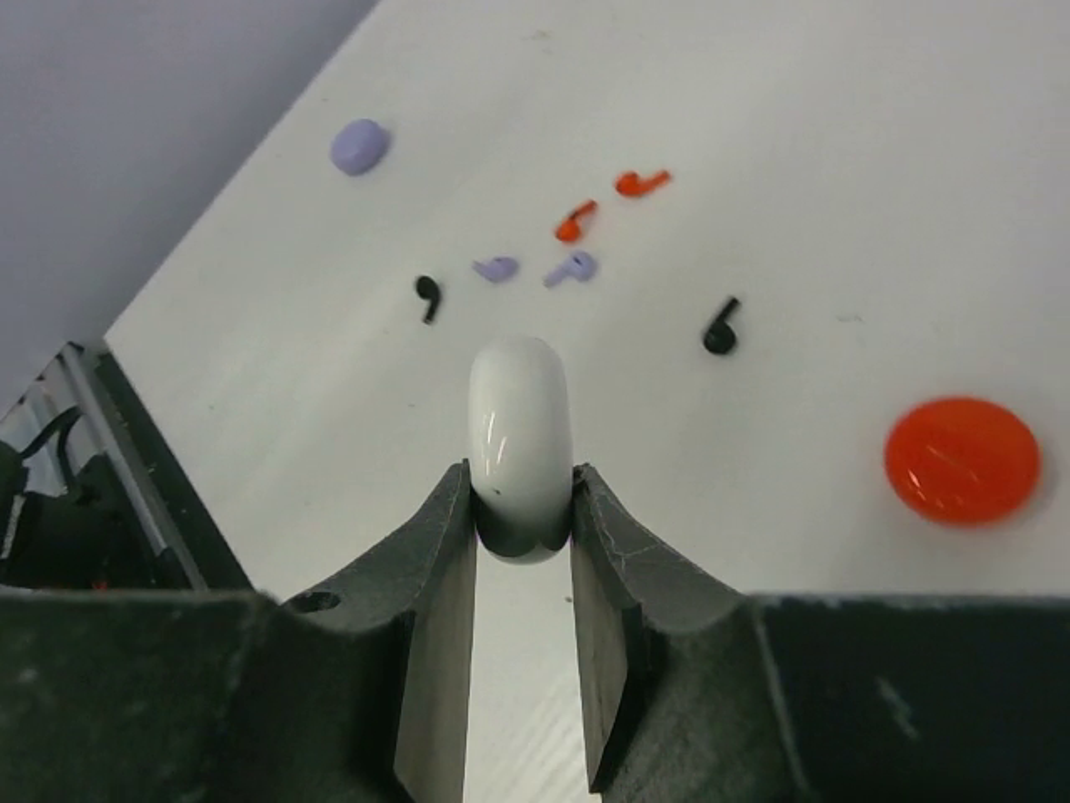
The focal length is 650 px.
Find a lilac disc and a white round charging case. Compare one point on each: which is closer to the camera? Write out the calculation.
Lilac disc: pixel (360, 146), depth ≈ 52.6 cm
White round charging case: pixel (520, 439), depth ≈ 12.5 cm
Compare the depths: 12.5 < 52.6
Closer to the camera: white round charging case
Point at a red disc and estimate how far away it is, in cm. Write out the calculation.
Position in the image: (962, 460)
Edges: (963, 397), (963, 526)
Size in the image = 526 - 397 = 129 px
Physical size ≈ 4.8 cm
Depth = focal length × physical size / size in the image = 650 × 4.8 / 129 = 24.2 cm
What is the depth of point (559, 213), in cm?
40.9
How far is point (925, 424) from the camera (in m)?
0.244
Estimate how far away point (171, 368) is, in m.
0.556
